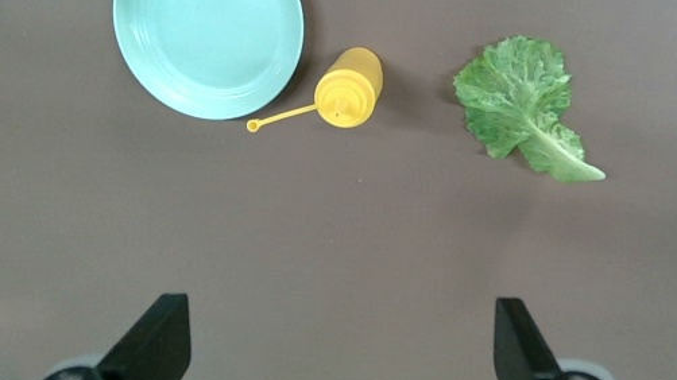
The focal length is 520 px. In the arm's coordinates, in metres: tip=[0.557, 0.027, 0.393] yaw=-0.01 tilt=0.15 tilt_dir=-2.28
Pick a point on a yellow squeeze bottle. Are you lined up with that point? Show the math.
Yellow squeeze bottle: at (348, 89)
Where the gripper would land: (403, 89)
Gap right in the image ≈ -0.036 m
Gap up in the image ≈ 0.026 m
Image right, in the arm's axes = (cos(yaw), sin(yaw)) = (cos(-0.01), sin(-0.01)) = (1.000, -0.010)
Image up, in the arm's axes = (-sin(yaw), cos(yaw)) = (0.010, 1.000)
Move = gap right × image right + gap up × image up = -0.036 × (1.000, -0.010) + 0.026 × (0.010, 1.000) = (-0.036, 0.026) m
Target = tip + move = (0.557, 0.027) + (-0.036, 0.026) = (0.521, 0.053) m
Length of the move = √((-0.036)² + 0.026²) = 0.044 m
Lined up (within 0.02 m)? 0.044 ≥ 0.02, so no
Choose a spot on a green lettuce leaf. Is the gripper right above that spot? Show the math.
Green lettuce leaf: at (514, 93)
Where the gripper would land: (403, 89)
Gap right in the image ≈ 0.111 m
Gap up in the image ≈ 0.000 m
Image right, in the arm's axes = (cos(yaw), sin(yaw)) = (cos(-0.01), sin(-0.01)) = (1.000, -0.010)
Image up, in the arm's axes = (-sin(yaw), cos(yaw)) = (0.010, 1.000)
Move = gap right × image right + gap up × image up = 0.111 × (1.000, -0.010) + 0.000 × (0.010, 1.000) = (0.111, -0.001) m
Target = tip + move = (0.557, 0.027) + (0.111, -0.001) = (0.668, 0.026) m
Length of the move = √(0.111² + (-0.001)²) = 0.111 m
Lined up (within 0.02 m)? 0.111 ≥ 0.02, so no
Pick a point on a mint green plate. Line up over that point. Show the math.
Mint green plate: at (208, 10)
Where the gripper would land: (403, 89)
Gap right in the image ≈ -0.202 m
Gap up in the image ≈ 0.084 m
Image right, in the arm's axes = (cos(yaw), sin(yaw)) = (cos(-0.01), sin(-0.01)) = (1.000, -0.010)
Image up, in the arm's axes = (-sin(yaw), cos(yaw)) = (0.010, 1.000)
Move = gap right × image right + gap up × image up = -0.202 × (1.000, -0.010) + 0.084 × (0.010, 1.000) = (-0.201, 0.086) m
Target = tip + move = (0.557, 0.027) + (-0.201, 0.086) = (0.356, 0.113) m
Length of the move = √((-0.201)² + 0.086²) = 0.219 m
Lined up before the move (within 0.02 m)? 0.219 ≥ 0.02, so no
